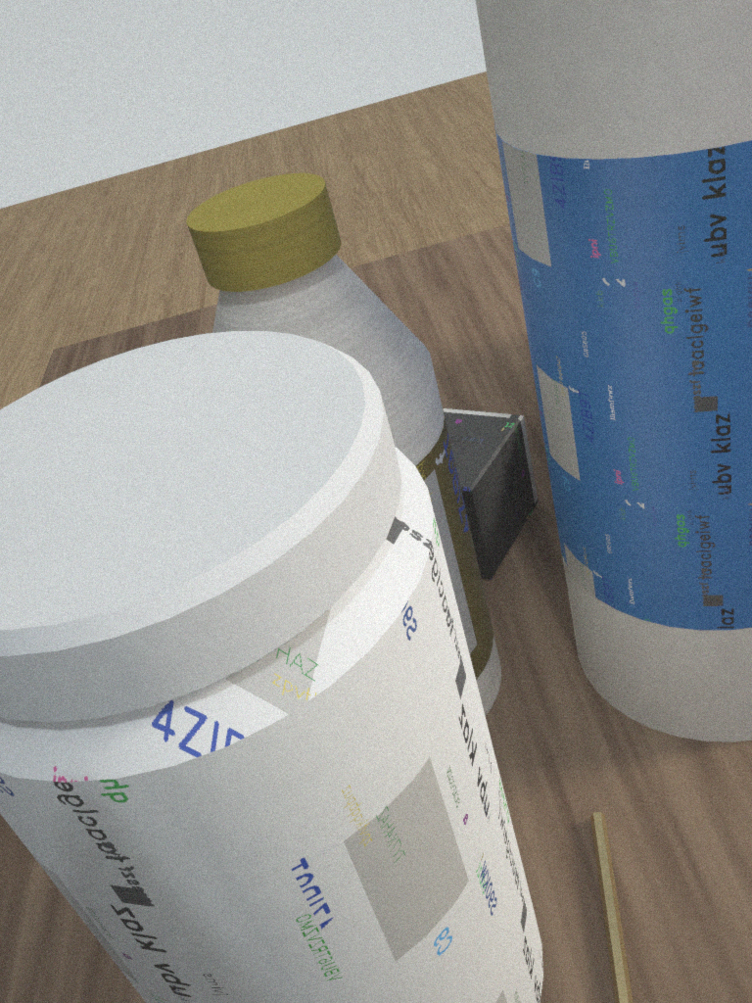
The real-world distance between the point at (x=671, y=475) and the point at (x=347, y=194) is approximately 336.4 cm.
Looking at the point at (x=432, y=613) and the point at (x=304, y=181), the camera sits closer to the point at (x=432, y=613).
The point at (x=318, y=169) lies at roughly 369.5 cm from the camera.
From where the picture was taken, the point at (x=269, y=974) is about 13.6 cm away.
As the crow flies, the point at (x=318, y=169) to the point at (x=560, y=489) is 371.2 cm.
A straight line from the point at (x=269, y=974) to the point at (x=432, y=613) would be 5.8 cm long.
